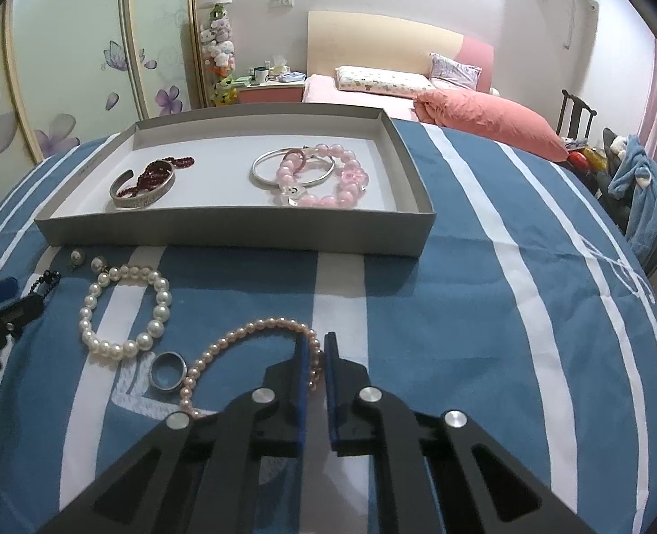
pixel (307, 45) / pixel (331, 258) distance (cm) = 209
pixel (396, 316) / pixel (455, 79) distance (cm) = 218
pixel (467, 111) / pixel (125, 424) distance (cm) = 123
